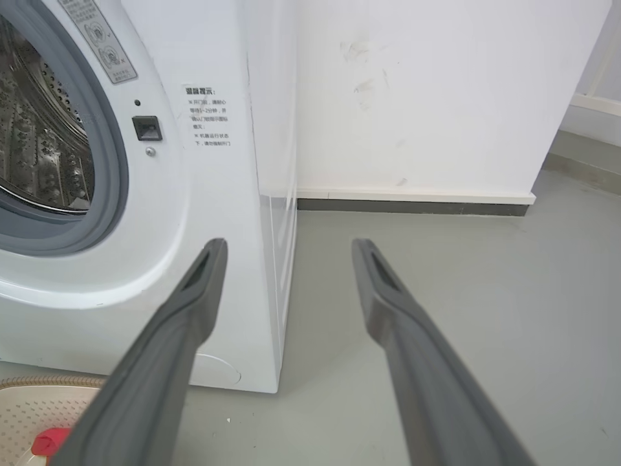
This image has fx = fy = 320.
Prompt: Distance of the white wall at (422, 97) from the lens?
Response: 0.799 metres

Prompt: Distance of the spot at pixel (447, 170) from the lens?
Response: 0.916 metres

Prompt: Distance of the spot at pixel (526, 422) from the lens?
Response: 0.544 metres

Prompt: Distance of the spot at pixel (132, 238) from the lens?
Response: 0.357 metres

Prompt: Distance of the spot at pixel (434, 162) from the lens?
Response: 0.902 metres

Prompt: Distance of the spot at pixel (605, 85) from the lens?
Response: 1.132 metres

